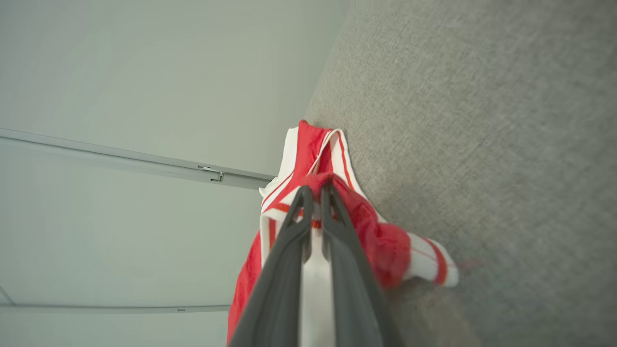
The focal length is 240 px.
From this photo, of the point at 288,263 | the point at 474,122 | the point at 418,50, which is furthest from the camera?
the point at 418,50

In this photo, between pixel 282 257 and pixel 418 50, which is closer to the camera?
pixel 282 257

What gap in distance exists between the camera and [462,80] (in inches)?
4.01

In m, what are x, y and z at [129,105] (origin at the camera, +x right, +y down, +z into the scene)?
(-0.406, -0.151, 0.536)

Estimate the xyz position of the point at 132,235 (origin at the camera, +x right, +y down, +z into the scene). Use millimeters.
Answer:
(-573, 210, 770)

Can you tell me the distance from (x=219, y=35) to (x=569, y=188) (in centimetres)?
57.1

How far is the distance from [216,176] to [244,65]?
334 mm

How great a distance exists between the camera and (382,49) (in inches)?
6.14

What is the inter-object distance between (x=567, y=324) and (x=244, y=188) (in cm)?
76.2

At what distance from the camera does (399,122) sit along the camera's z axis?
5.20 inches

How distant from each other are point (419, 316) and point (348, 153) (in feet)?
0.344

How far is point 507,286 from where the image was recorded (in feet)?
0.256

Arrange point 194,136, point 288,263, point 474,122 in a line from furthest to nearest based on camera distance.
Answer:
point 194,136, point 474,122, point 288,263

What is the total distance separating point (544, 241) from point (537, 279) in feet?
0.041

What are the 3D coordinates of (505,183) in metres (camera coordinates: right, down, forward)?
(0.070, 0.004, 0.082)

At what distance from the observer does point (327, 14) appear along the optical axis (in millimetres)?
498

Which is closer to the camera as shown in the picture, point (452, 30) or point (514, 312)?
point (514, 312)

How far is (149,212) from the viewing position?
0.735m

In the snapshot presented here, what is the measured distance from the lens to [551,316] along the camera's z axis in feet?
0.220

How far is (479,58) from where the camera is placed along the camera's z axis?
0.096m

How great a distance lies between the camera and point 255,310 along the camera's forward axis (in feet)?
0.181
